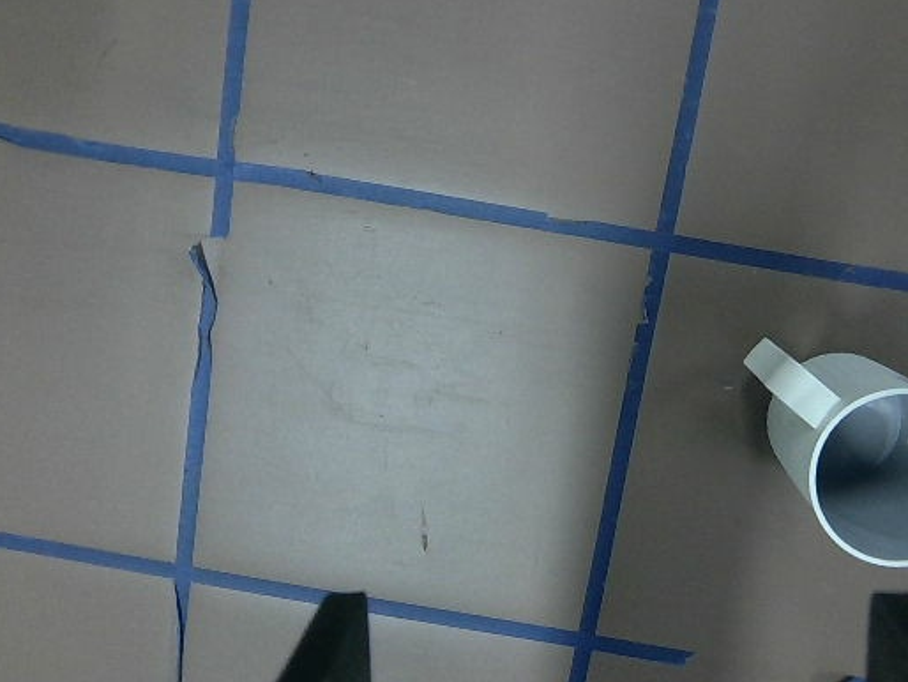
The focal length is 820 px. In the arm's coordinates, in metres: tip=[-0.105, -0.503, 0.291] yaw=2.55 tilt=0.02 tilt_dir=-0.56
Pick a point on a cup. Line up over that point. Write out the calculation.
Cup: at (896, 476)
Where the gripper would land: (584, 361)
Error right in the picture: about 0.165 m
Error up in the picture: about -0.061 m
Picture right, in the arm's axes = (cos(yaw), sin(yaw)) = (cos(2.55), sin(2.55)) = (-0.830, 0.558)
Picture up, in the arm's axes = (-sin(yaw), cos(yaw)) = (-0.558, -0.830)
Move = error right * picture right + error up * picture up = 0.165 * (-0.830, 0.558) + (-0.061) * (-0.558, -0.830) = (-0.103, 0.143) m
Goal = tip + move = (-0.105, -0.503) + (-0.103, 0.143) = (-0.208, -0.360) m
Length of the move = sqrt((-0.103)^2 + 0.143^2) = 0.176 m
Already lined up (within 0.02 m)? 0.176 >= 0.02, so no
